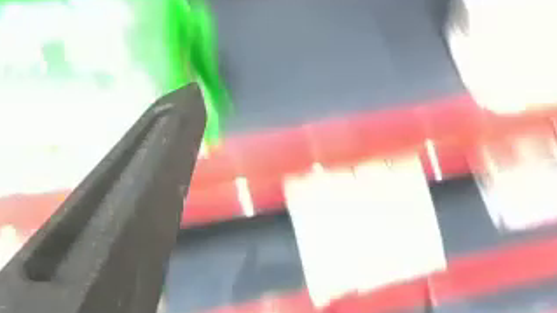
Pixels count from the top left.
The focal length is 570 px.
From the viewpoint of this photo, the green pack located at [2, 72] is 29.6 centimetres away.
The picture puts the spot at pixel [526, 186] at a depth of 75.3 centimetres.
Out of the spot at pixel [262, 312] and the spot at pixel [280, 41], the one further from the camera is the spot at pixel [262, 312].
